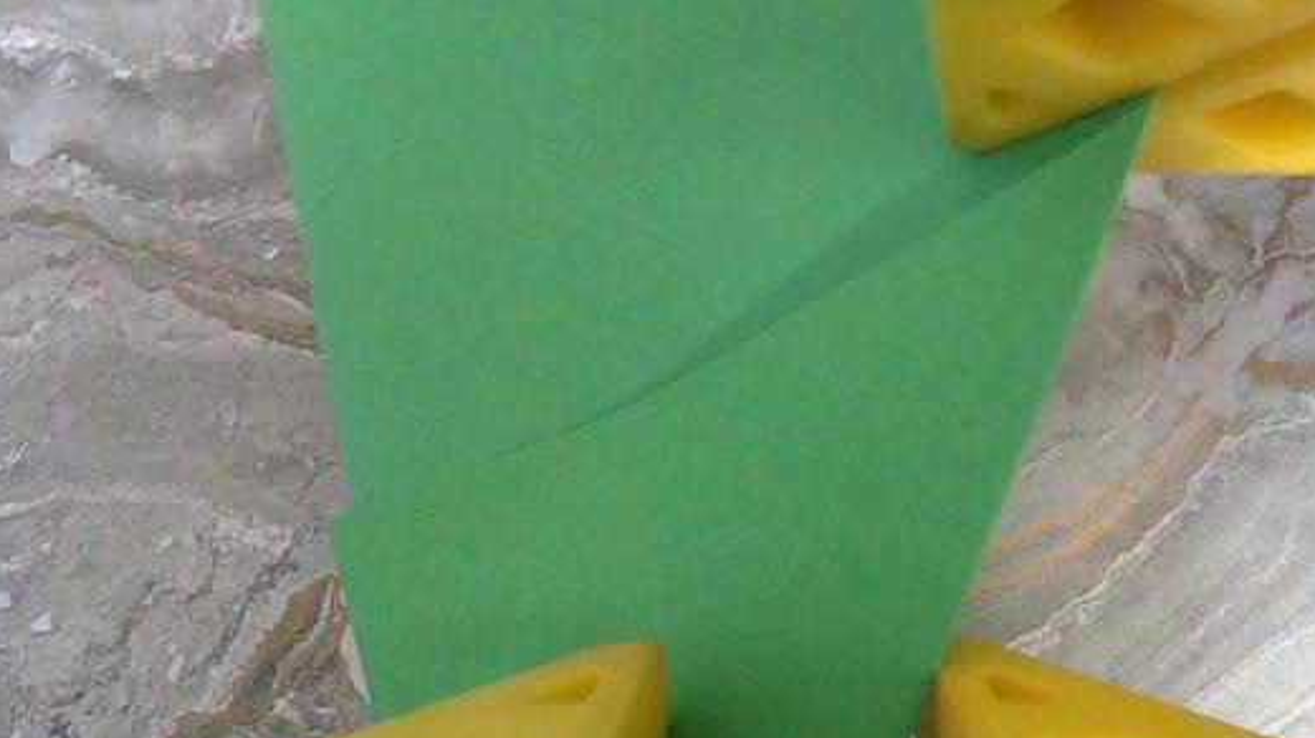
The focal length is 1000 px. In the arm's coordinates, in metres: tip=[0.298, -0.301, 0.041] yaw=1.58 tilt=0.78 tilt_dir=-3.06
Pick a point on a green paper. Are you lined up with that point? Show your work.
Green paper: pixel (689, 334)
Spot straight below the gripper: (788, 694)
Error right in the image ≈ -0.012 m
Error up in the image ≈ 0.038 m
Image right, in the arm's axes = (cos(yaw), sin(yaw)) = (cos(1.58), sin(1.58)) = (-0.009, 1.000)
Image up, in the arm's axes = (-sin(yaw), cos(yaw)) = (-1.000, -0.009)
Move = error right × image right + error up × image up = -0.012 × (-0.009, 1.000) + 0.038 × (-1.000, -0.009) = (-0.038, -0.012) m
Target = tip + move = (0.298, -0.301) + (-0.038, -0.012) = (0.260, -0.313) m
Distance to move = √((-0.038)² + (-0.012)²) = 0.040 m
Lined up (within 0.02 m)? 0.040 ≥ 0.02, so no
